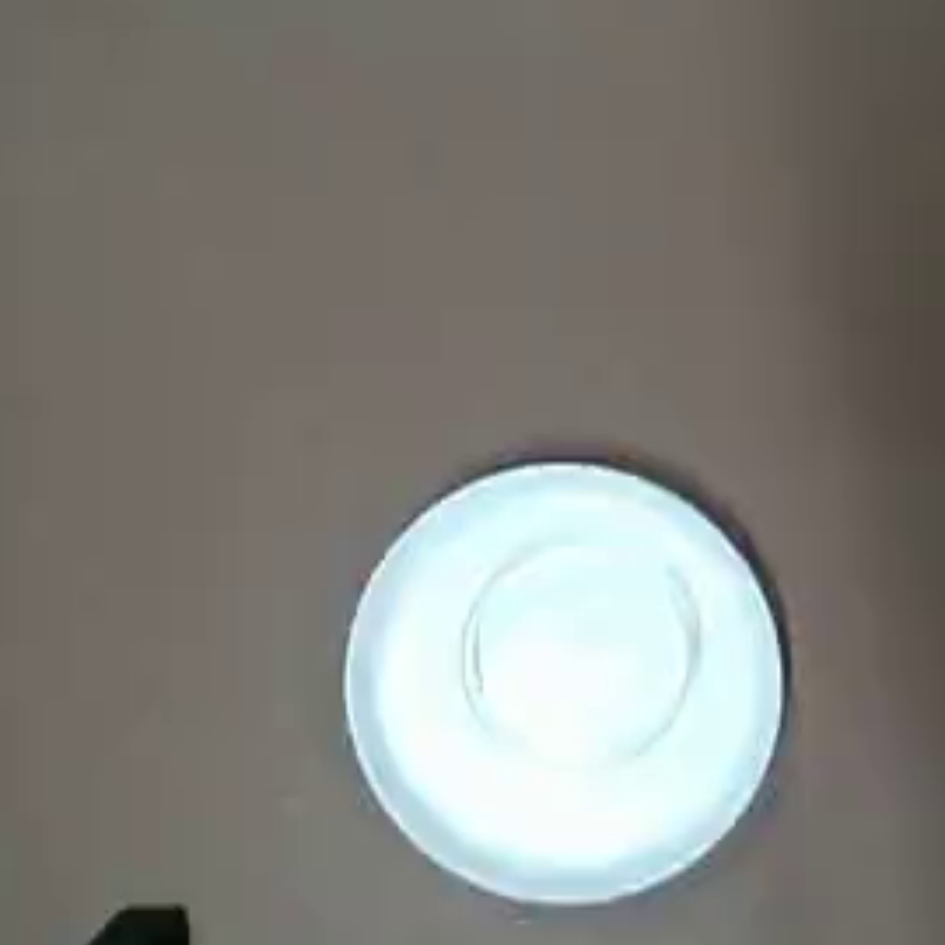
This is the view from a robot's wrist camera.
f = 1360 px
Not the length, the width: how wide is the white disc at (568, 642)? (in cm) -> Probably around 18.6 cm.
